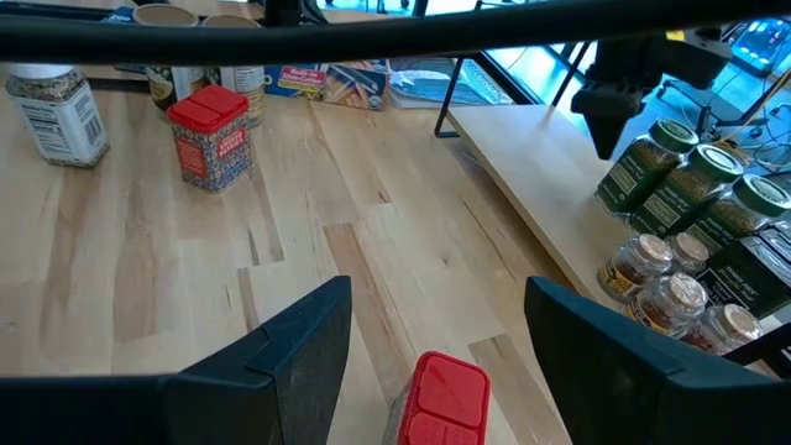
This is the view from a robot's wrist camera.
Which of the white-lidded spice jar located at (47, 88) or the green-lidded jar located at (651, 156) would a right-to-left scan of the image pass over second?
A. the white-lidded spice jar B. the green-lidded jar
=> A.
If the photo were rotated 90 degrees clockwise, would the green-lidded jar located at (651, 156) appear above or below the white-lidded spice jar located at (47, 88)?
A. below B. above
=> A.
